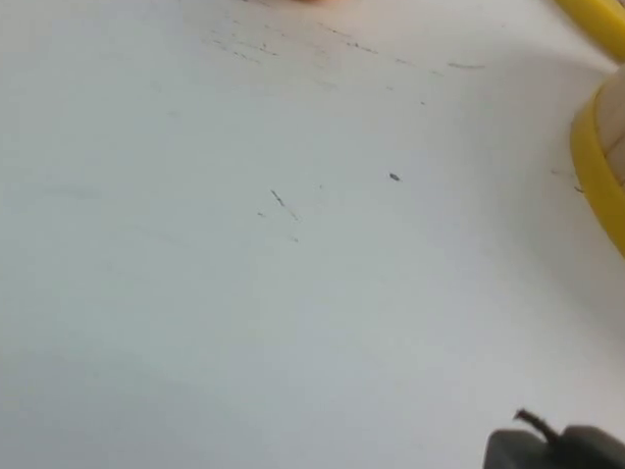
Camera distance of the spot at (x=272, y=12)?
40.9 cm.
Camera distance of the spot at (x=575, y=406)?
32.2 cm.
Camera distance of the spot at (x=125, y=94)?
32.2 cm.
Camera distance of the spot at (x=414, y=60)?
44.1 cm.
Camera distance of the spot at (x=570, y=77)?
50.8 cm.
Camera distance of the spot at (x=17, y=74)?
30.1 cm.
